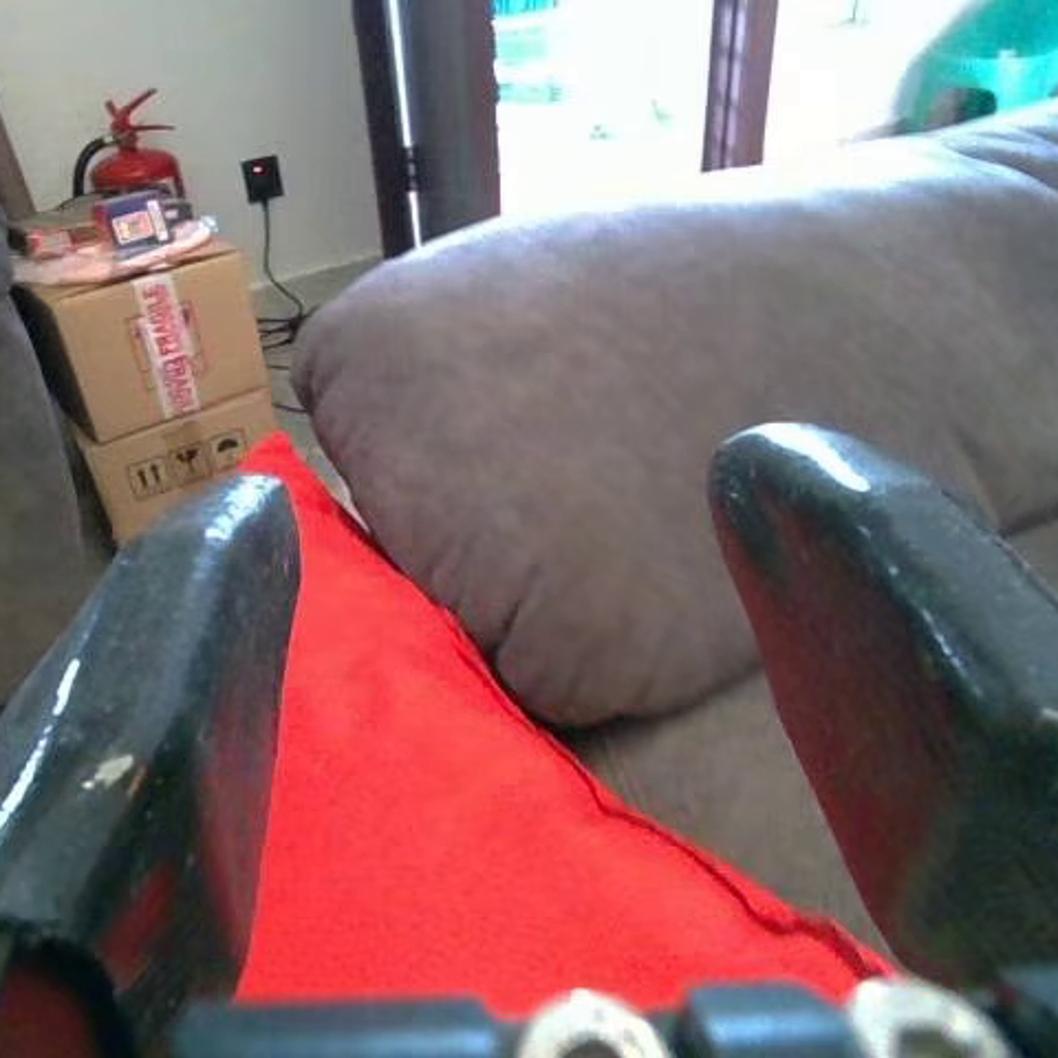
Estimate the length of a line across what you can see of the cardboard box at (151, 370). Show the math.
Physical span ≈ 16.4 cm
Edge pixels: (130, 280), (163, 419)
Span in pixels = √((163 − 130)² + (419 − 280)²) = 143 px
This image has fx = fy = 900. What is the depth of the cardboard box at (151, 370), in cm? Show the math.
Distance = focal length × physical span / span in pixels = 900 × 16.4 / 143 = 103.2 cm
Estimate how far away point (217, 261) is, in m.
1.026
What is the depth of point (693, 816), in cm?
32.9
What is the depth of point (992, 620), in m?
0.061
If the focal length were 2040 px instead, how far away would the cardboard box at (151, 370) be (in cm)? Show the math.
Distance = focal length × physical span / span in pixels = 2040 × 16.4 / 143 = 234.0 cm
